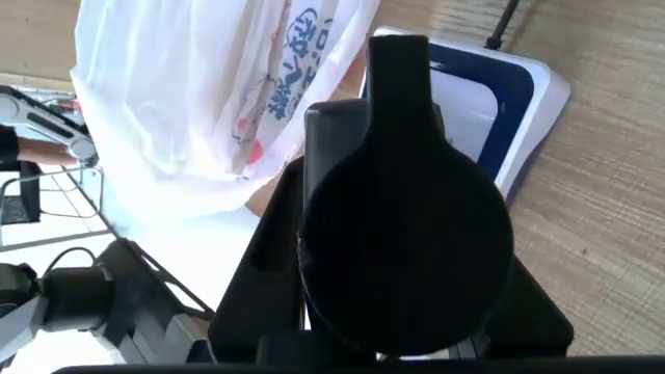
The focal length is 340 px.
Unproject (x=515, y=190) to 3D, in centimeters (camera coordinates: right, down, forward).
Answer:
(11.3, 0.3, 20.7)

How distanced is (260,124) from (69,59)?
17.56 inches

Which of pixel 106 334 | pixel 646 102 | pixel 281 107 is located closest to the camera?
pixel 646 102

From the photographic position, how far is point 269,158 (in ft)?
0.88

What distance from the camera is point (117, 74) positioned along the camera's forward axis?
27.6 cm

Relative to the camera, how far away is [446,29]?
228 mm

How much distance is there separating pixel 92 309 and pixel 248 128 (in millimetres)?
335

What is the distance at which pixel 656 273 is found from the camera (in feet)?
0.56

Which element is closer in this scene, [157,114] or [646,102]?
[646,102]

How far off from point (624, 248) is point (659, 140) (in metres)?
0.06

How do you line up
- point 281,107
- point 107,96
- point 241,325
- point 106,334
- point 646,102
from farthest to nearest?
point 106,334 > point 281,107 > point 107,96 > point 646,102 > point 241,325

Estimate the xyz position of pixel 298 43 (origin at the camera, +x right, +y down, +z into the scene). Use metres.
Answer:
(-0.030, -0.131, 0.309)

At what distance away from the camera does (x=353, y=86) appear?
0.903 ft

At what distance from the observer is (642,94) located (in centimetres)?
17.0

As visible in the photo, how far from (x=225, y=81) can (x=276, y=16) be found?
3.48 inches

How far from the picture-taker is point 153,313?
431mm

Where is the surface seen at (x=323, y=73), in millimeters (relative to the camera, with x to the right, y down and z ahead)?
(-6, -81, 244)

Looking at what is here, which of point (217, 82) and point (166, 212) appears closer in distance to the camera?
point (166, 212)

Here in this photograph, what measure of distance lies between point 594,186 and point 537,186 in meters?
0.03

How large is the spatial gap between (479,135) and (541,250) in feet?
0.31

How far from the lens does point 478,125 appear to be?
0.16 meters

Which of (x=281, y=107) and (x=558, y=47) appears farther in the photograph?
(x=281, y=107)

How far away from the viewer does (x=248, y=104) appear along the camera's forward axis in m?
0.35
